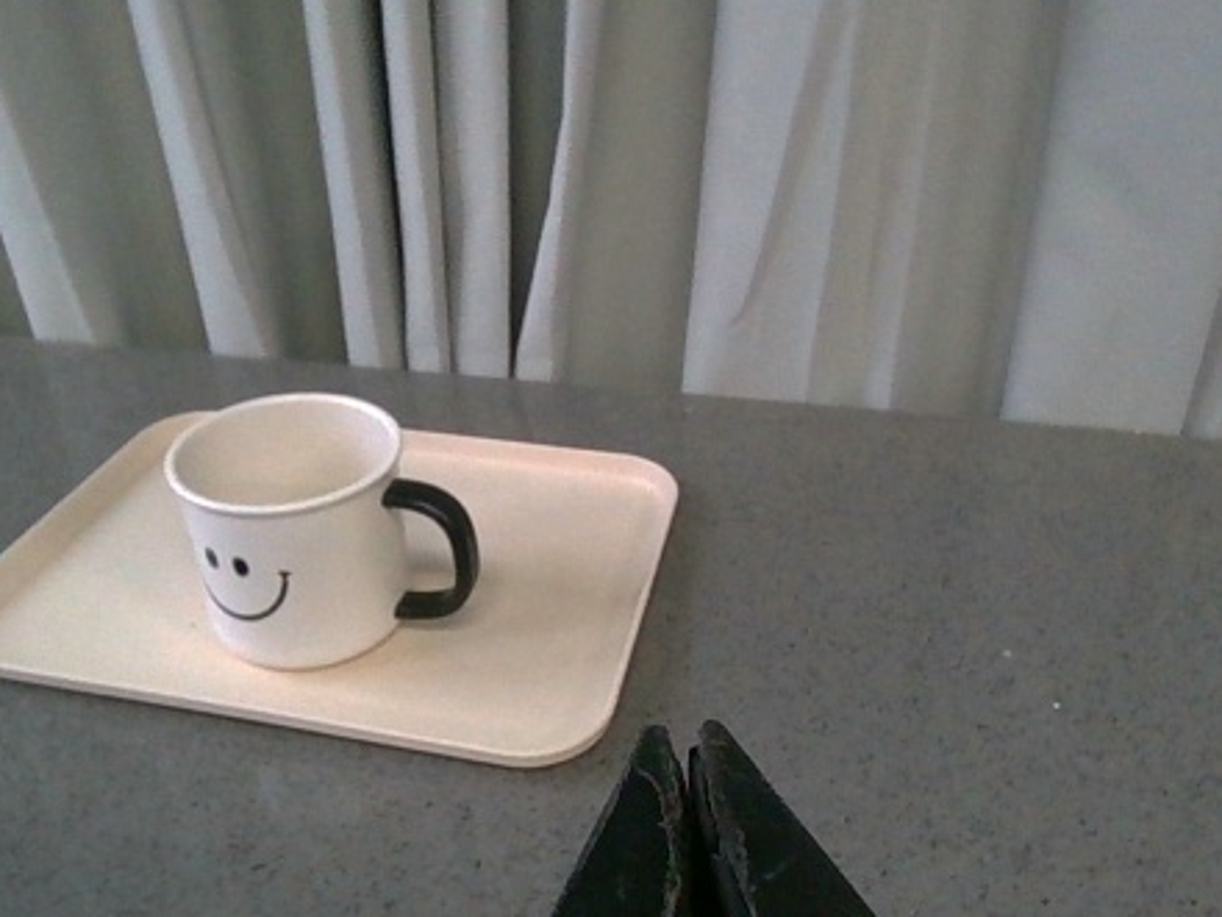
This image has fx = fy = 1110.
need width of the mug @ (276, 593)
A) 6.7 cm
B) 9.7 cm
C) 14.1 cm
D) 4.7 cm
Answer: B
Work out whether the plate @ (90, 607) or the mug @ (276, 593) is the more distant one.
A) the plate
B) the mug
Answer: A
